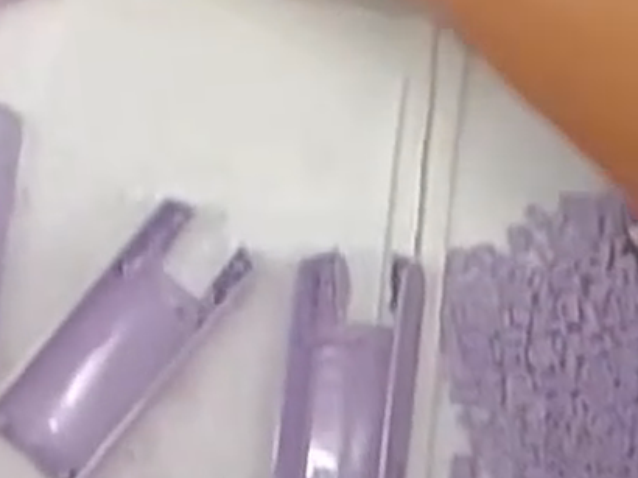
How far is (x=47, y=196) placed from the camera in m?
0.45

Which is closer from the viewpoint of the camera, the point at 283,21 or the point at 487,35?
the point at 487,35

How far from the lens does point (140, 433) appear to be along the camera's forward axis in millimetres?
444

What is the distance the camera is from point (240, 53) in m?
0.46

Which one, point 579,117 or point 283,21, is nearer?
point 579,117

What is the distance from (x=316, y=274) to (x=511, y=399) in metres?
0.09

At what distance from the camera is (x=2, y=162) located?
44.6 centimetres

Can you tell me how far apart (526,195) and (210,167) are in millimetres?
122

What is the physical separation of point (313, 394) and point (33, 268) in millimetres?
117

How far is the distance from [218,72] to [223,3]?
2.7 centimetres

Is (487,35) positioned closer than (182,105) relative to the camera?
Yes

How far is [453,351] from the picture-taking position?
1.488ft

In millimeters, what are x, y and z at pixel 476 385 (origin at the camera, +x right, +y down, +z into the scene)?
(59, 55, 450)

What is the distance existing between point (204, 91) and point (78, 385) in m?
0.12

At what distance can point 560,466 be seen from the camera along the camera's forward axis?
1.452ft

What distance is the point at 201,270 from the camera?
455mm

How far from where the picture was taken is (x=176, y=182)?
0.46m

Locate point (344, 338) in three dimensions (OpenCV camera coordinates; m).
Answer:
(0.010, 0.037, 0.449)

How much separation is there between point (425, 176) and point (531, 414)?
0.10 m

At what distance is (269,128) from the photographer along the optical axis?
46.2 cm

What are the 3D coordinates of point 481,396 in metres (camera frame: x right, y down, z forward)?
(0.061, 0.059, 0.449)
